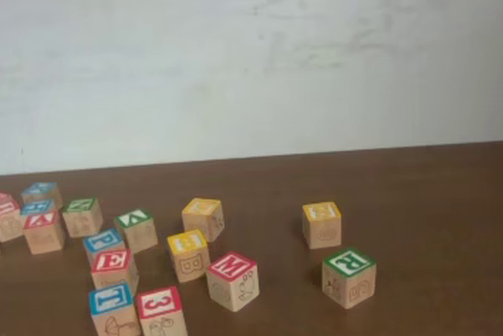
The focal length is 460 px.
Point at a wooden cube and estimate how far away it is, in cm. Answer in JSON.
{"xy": [233, 284], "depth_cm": 35.2}
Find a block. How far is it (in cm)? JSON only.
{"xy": [350, 268], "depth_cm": 34.7}
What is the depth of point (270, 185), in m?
0.55
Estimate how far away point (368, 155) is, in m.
0.60
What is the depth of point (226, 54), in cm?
56.3
